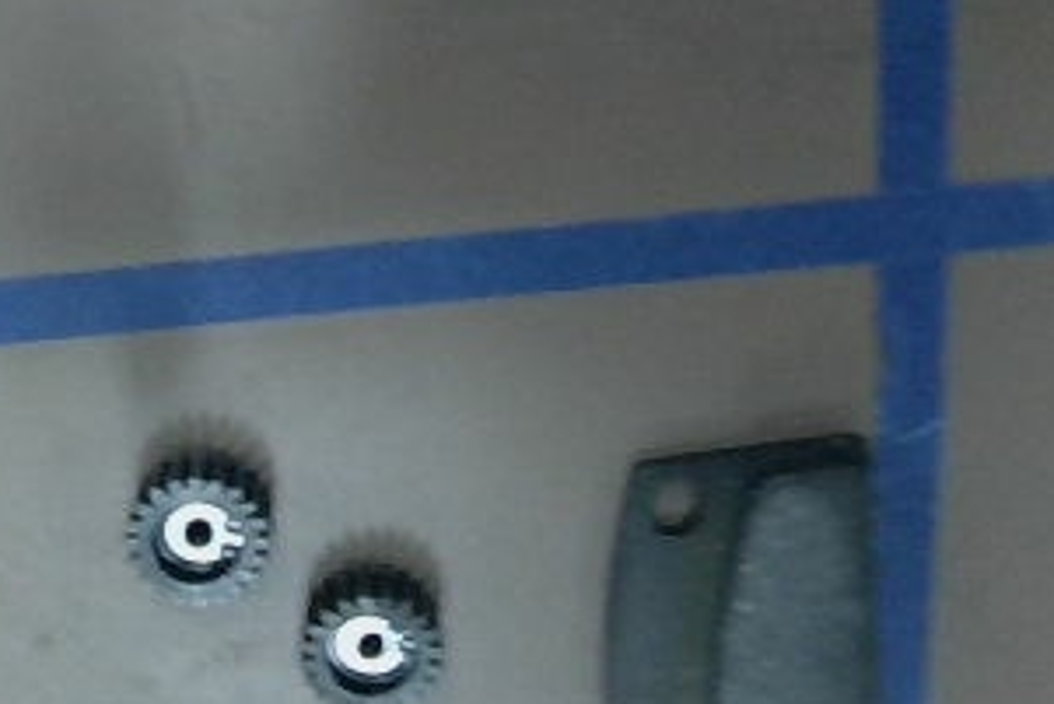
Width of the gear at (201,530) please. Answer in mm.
Around 22 mm
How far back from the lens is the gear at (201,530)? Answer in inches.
Around 9.7 in
